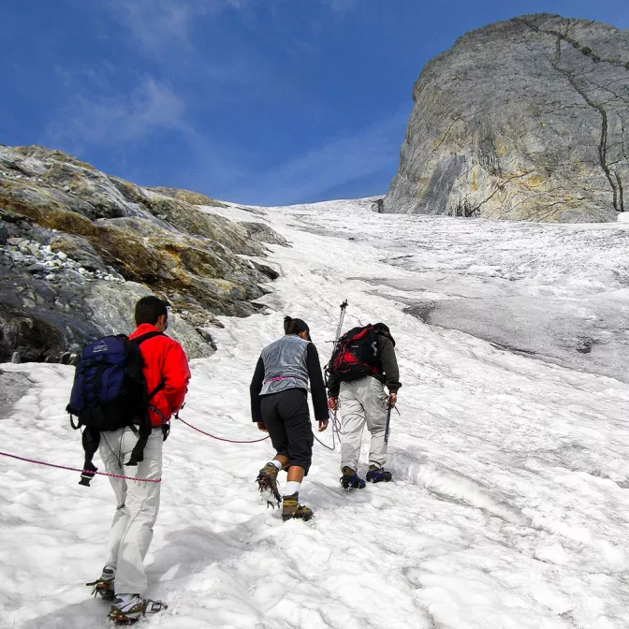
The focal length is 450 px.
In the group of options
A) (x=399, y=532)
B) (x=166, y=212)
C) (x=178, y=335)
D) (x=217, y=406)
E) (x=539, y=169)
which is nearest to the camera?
(x=399, y=532)

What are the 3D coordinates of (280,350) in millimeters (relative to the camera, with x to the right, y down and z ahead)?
(-414, 436, 5410)

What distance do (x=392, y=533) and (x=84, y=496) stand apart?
3.52 metres

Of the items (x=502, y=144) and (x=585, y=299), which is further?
(x=502, y=144)

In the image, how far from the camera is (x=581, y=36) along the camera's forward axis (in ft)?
224

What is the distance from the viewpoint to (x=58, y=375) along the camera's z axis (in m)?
9.14

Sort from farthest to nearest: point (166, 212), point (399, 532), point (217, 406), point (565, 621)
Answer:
point (166, 212)
point (217, 406)
point (399, 532)
point (565, 621)

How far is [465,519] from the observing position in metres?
5.45

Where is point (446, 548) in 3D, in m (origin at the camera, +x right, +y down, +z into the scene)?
(1.33, 2.38, 4.54)

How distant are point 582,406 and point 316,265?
1931 cm

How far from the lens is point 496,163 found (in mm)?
57000

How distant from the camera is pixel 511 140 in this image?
57000 millimetres

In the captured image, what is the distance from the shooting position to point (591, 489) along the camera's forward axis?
6.54 meters

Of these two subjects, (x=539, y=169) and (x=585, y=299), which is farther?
(x=539, y=169)

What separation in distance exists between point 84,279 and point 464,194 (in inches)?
2152

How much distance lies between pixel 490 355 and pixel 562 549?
1081 cm

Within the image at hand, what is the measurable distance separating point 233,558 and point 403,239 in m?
37.5

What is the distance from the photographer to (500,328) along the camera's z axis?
17344 millimetres

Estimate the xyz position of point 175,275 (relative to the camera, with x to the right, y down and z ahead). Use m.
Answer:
(-5.30, -1.48, 17.05)

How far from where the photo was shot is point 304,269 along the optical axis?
2652 cm

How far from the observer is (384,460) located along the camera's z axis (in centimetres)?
654

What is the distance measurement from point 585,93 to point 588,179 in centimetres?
1580

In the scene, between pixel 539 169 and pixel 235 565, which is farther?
pixel 539 169
